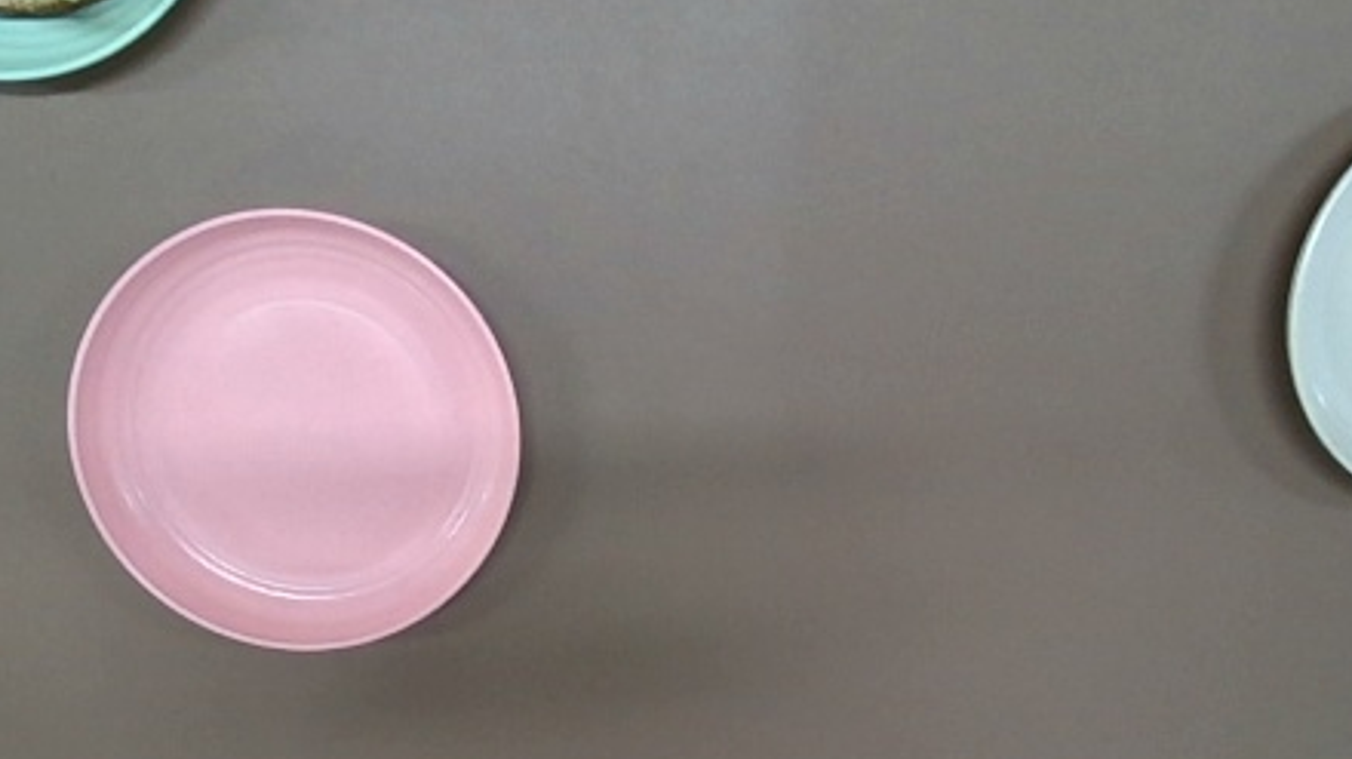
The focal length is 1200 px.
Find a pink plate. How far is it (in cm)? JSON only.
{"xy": [296, 425], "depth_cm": 54.6}
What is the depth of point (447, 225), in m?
0.529
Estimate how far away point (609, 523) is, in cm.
56.8
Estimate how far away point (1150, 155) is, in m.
0.530
